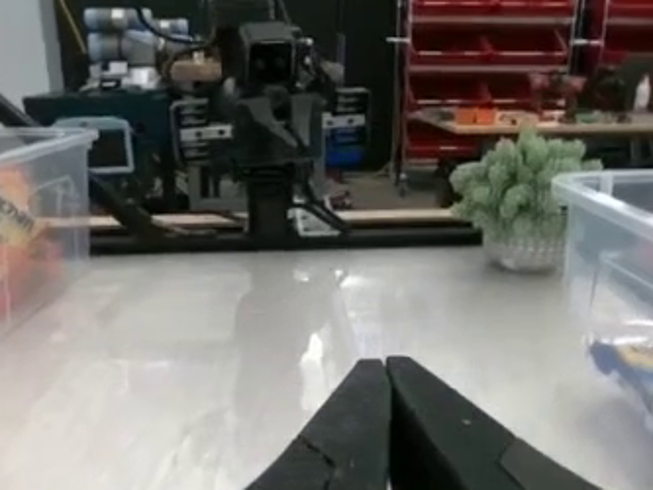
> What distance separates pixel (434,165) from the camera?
Around 364.7 cm.
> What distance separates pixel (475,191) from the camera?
Around 64.2 cm.
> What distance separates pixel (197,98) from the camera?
Around 56.0 cm.
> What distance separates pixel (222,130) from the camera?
Around 56.7 cm.
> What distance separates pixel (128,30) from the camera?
Around 279.3 cm.
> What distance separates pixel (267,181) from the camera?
Around 73.3 cm.
